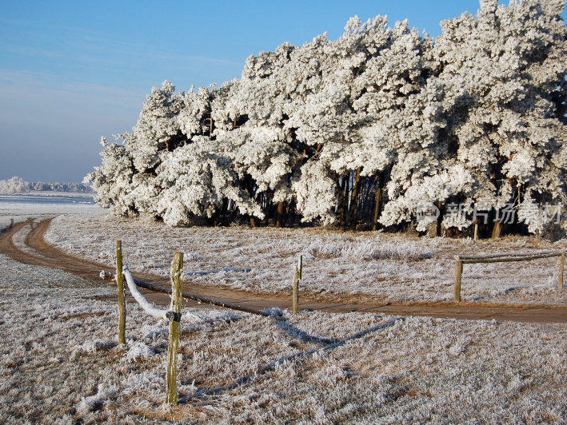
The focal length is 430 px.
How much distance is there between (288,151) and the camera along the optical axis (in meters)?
35.4

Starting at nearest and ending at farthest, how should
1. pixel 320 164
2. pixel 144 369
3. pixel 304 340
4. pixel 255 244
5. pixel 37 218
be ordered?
1. pixel 144 369
2. pixel 304 340
3. pixel 255 244
4. pixel 320 164
5. pixel 37 218

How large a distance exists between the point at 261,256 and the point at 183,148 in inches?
675

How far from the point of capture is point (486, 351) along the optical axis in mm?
8584

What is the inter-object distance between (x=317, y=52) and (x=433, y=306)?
86.3ft

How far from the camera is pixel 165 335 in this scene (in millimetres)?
9354

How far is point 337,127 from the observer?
31.0 metres

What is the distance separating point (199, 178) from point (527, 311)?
26512 millimetres

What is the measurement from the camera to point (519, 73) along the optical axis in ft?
96.0

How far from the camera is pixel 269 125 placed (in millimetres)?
35201

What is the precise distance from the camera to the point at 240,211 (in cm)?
3648

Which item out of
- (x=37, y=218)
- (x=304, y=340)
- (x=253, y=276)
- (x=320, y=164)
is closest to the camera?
(x=304, y=340)

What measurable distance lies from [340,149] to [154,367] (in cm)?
2641

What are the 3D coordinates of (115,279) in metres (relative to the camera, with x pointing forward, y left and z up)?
(9.25, 3.69, -1.47)

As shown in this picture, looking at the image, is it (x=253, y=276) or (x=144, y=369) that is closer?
(x=144, y=369)

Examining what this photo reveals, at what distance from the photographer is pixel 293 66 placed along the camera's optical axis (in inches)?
1379

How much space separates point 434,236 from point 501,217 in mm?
5264

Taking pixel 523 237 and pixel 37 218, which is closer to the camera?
pixel 523 237

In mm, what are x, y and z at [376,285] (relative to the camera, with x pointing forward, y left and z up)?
(16622, -3600, -2844)

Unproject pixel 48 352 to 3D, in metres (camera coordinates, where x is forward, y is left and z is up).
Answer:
(8.18, 4.59, -2.74)

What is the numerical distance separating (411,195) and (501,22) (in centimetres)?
1310

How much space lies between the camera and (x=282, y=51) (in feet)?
129

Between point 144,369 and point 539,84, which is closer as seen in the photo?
point 144,369
